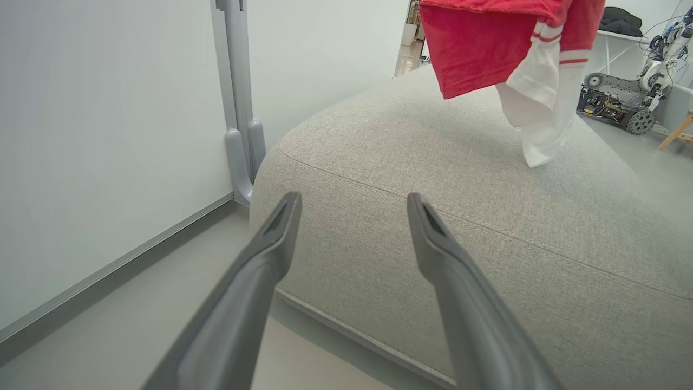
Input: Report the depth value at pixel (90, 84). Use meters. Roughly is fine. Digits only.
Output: 0.34
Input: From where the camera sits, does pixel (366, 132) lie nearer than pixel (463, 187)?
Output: no
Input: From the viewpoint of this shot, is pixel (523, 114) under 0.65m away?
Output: yes
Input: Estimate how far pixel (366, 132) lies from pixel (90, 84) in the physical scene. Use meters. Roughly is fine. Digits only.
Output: 0.38
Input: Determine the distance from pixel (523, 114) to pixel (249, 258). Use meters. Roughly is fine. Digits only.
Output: 0.34
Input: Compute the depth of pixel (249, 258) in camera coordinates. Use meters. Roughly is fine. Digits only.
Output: 0.07
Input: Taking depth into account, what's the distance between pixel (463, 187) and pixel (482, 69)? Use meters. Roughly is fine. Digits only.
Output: 0.14
